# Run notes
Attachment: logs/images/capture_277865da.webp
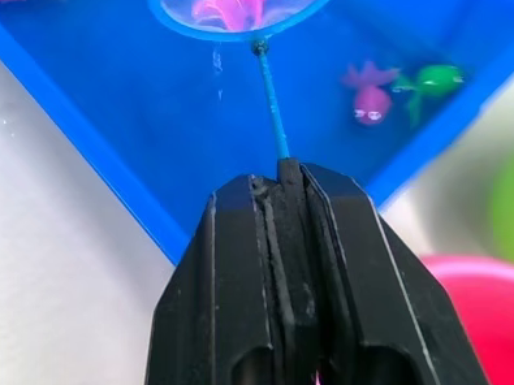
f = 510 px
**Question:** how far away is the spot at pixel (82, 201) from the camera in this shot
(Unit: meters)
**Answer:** 0.263 metres

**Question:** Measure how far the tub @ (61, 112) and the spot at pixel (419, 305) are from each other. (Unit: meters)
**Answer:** 0.184 metres

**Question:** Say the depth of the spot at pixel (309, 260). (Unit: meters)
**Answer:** 0.069 metres

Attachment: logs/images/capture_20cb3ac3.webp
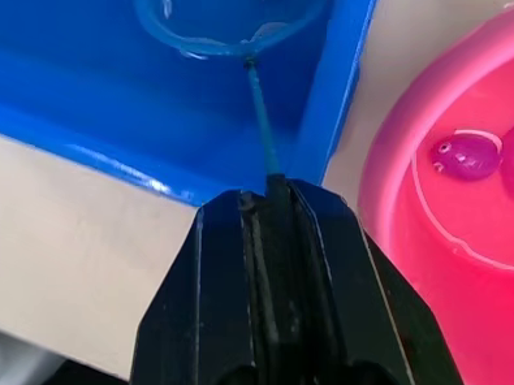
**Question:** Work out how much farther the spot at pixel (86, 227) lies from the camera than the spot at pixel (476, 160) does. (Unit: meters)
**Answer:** 0.081 metres

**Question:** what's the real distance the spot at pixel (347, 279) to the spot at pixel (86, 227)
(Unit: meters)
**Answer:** 0.229 metres

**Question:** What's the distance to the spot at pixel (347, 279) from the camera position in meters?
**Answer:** 0.066 metres

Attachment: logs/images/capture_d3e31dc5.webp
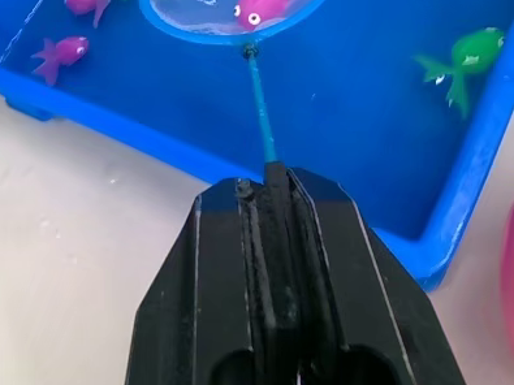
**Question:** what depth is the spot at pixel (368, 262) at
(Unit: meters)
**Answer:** 0.067 metres

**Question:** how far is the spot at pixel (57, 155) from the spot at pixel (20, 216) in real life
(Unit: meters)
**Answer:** 0.044 metres

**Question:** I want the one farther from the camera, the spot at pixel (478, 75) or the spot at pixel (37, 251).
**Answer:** The spot at pixel (37, 251)

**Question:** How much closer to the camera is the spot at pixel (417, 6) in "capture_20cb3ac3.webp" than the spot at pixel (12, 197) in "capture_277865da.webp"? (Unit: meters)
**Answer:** 0.074 metres

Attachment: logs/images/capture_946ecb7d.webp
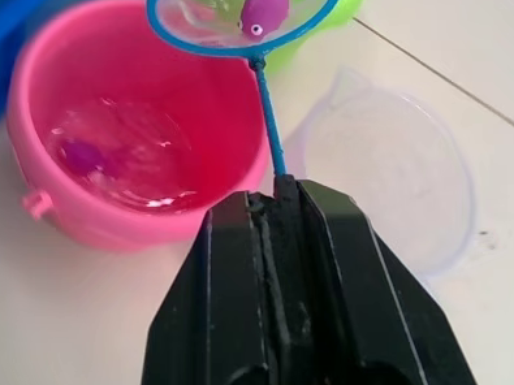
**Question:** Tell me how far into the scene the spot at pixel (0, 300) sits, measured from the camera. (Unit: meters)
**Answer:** 0.239 metres

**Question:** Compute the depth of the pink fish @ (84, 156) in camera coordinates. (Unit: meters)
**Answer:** 0.255 metres

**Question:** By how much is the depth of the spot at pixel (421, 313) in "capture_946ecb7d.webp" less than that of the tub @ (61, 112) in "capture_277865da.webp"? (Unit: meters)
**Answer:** 0.145 metres

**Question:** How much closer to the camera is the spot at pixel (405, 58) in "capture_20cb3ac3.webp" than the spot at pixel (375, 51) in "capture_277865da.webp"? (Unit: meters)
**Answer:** 0.079 metres

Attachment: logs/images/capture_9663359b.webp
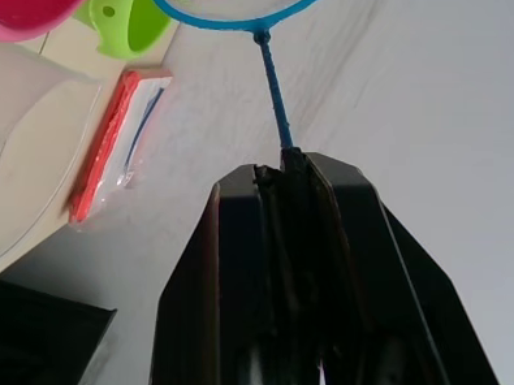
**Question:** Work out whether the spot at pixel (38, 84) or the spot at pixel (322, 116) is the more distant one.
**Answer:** The spot at pixel (322, 116)

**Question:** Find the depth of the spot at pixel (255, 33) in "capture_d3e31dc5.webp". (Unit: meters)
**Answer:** 0.189 metres

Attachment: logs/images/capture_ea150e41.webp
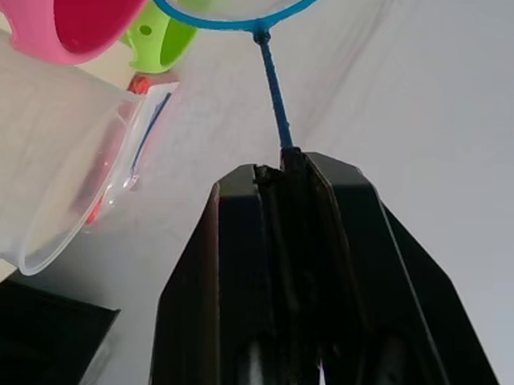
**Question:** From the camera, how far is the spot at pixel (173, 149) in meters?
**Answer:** 0.858 metres

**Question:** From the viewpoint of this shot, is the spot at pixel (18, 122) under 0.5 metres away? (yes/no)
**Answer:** Yes

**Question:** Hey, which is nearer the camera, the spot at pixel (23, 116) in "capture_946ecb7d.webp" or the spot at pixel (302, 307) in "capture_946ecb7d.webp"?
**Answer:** The spot at pixel (302, 307) in "capture_946ecb7d.webp"

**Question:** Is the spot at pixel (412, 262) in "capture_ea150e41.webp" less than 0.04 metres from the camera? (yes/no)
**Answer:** No

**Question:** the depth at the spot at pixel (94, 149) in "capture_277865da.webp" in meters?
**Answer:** 0.201 metres

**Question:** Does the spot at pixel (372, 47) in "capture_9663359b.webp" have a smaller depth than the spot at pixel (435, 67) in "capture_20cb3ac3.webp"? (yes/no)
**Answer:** No

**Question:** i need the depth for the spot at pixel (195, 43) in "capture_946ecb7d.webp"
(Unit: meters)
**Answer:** 0.196 metres

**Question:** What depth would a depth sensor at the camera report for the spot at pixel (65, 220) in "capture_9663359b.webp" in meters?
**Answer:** 0.716 metres

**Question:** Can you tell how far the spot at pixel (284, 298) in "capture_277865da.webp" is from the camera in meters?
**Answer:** 0.063 metres

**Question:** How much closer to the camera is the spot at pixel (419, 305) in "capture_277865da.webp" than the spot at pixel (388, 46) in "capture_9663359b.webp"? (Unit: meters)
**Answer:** 0.704 metres

